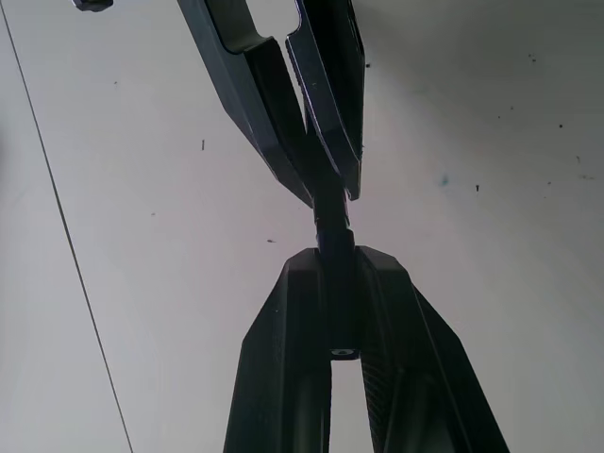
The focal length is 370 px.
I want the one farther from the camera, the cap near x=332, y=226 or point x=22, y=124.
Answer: It's point x=22, y=124.
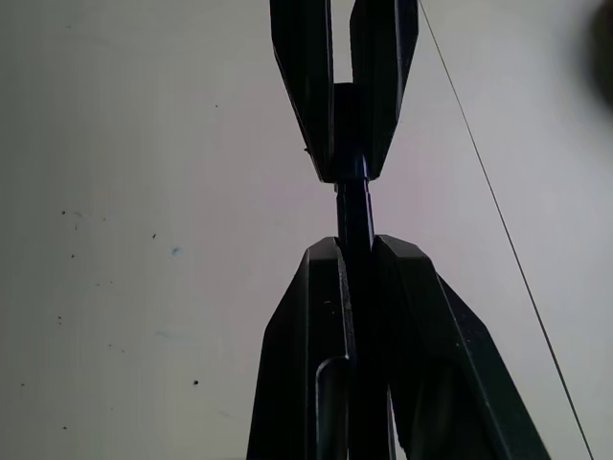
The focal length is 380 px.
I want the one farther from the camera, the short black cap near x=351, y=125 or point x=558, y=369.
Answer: It's point x=558, y=369.
